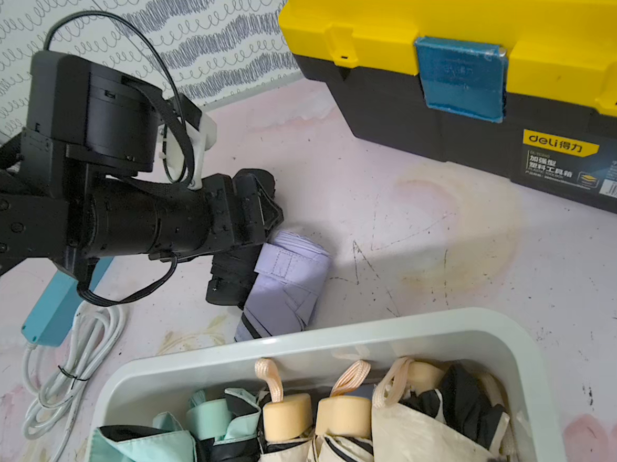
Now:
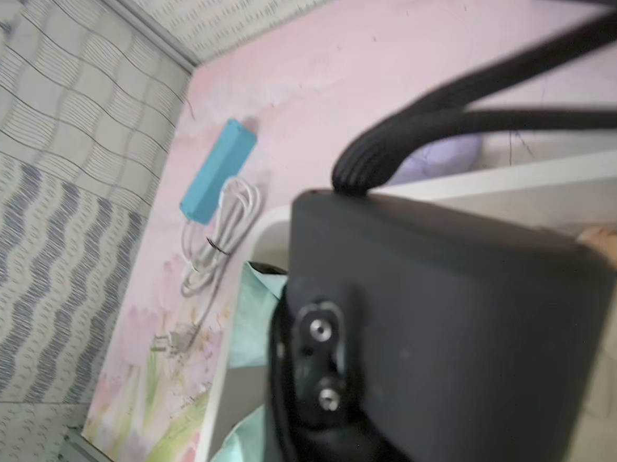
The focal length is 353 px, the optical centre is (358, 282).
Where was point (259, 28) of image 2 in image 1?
hidden
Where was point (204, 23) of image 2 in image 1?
hidden
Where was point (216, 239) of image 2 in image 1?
[71, 366]
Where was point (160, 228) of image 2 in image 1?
out of view
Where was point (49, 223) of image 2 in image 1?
out of view
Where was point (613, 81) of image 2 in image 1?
[420, 210]
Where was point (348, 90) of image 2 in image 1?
hidden
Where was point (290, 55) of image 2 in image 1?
hidden
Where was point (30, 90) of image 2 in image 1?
out of view
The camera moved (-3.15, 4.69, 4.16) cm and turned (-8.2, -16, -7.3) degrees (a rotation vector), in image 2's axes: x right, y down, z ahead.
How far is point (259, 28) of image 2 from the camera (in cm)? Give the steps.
In image 1: hidden, so can't triangulate
Depth ≈ 67.0 cm
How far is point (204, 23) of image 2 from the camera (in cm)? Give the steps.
In image 1: hidden, so can't triangulate
Depth ≈ 68.7 cm
